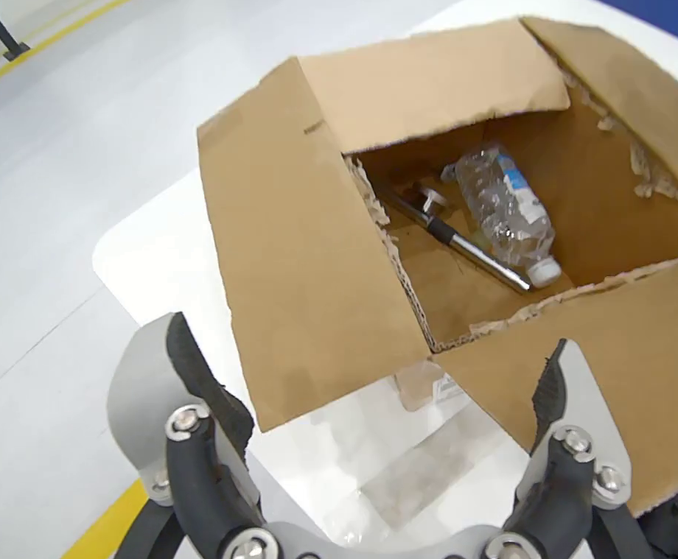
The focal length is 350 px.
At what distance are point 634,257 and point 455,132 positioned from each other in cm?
24.4

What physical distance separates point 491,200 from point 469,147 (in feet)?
0.295

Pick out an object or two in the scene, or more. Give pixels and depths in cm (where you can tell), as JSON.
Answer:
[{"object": "clear plastic bottle", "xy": [504, 213]}, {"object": "metal rod", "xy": [469, 247], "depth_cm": 39.6}]

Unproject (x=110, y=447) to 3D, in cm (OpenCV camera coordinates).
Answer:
(-63.0, 45.9, 95.9)

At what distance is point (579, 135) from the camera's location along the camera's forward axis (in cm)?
31.6

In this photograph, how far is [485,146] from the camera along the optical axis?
0.425m

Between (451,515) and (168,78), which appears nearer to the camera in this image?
(451,515)

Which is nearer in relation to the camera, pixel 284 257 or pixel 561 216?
pixel 284 257

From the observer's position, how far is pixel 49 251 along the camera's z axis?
131.3 cm

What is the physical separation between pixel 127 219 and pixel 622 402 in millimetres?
544

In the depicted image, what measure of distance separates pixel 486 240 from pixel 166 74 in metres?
1.889

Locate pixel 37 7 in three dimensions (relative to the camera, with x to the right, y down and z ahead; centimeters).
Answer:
(-165.8, -149.5, 206.7)

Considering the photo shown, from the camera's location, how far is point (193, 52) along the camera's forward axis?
183.8cm

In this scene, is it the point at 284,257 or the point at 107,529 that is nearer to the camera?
the point at 284,257

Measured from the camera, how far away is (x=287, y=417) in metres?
0.212

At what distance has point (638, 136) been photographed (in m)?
0.261

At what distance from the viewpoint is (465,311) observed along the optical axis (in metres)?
0.369

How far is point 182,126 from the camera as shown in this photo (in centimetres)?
156.5
